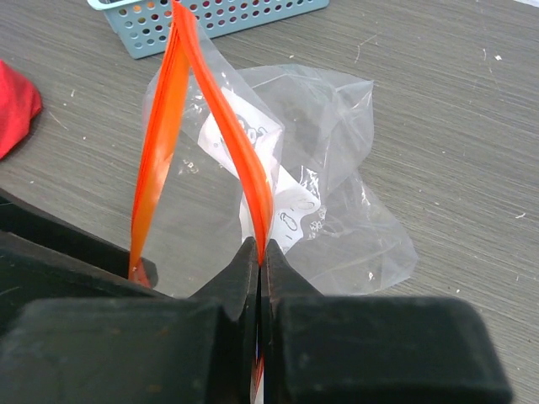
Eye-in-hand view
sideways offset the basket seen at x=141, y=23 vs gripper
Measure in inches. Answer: Left: 5.3 in
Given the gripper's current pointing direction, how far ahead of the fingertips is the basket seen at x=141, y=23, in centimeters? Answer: About 30.5 cm
